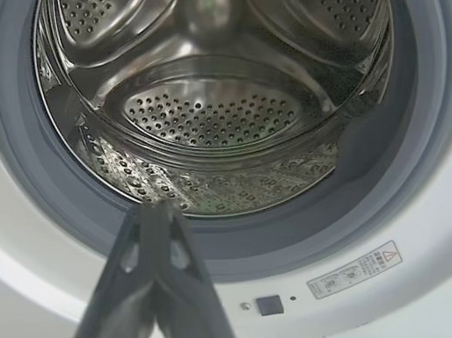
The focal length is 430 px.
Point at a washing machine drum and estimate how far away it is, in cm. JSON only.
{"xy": [222, 98], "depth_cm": 73.0}
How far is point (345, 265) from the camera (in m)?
0.38
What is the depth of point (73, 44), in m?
0.70
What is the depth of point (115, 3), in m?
0.66
